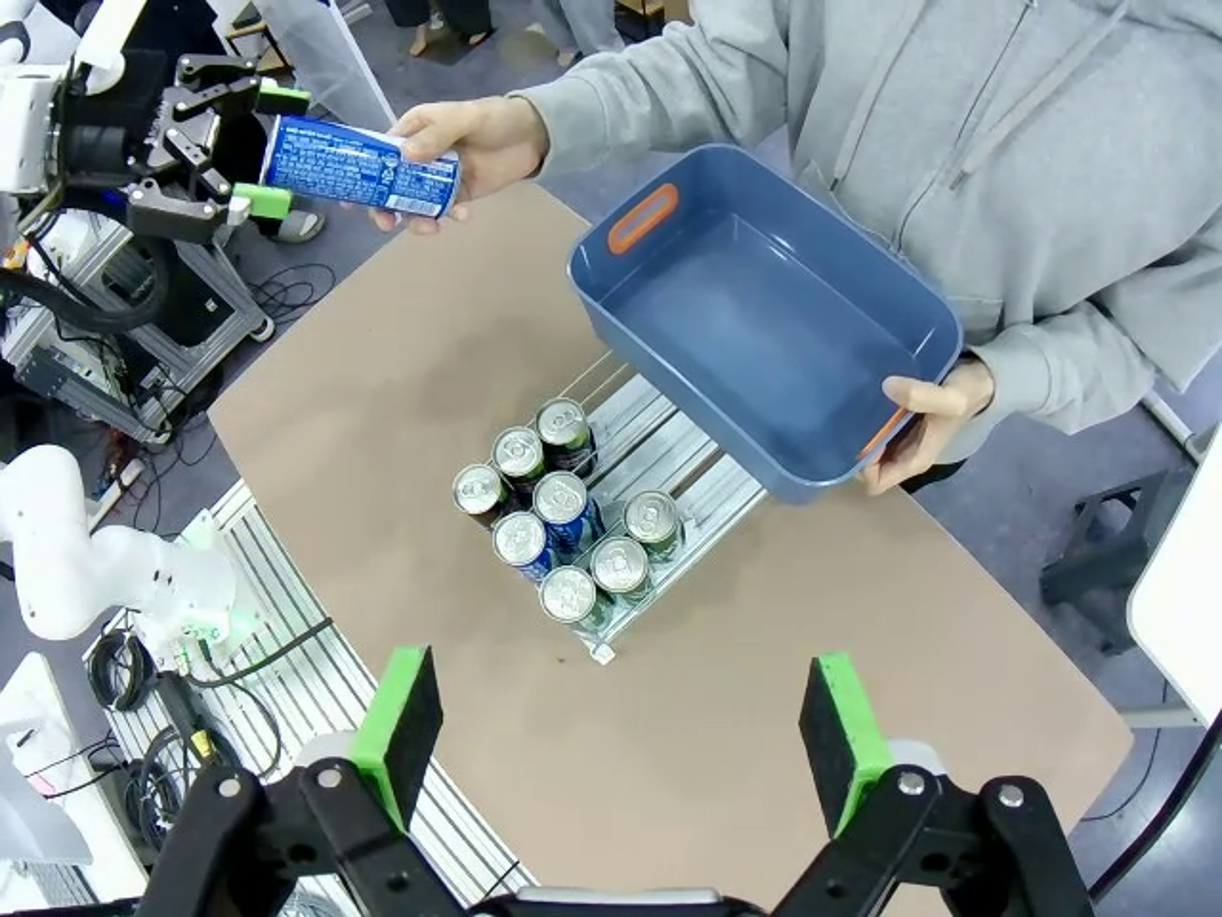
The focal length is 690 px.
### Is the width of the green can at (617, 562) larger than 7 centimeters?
nope

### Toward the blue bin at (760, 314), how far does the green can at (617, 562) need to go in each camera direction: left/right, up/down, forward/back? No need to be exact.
right: 13 centimeters, up: 22 centimeters and back: 3 centimeters

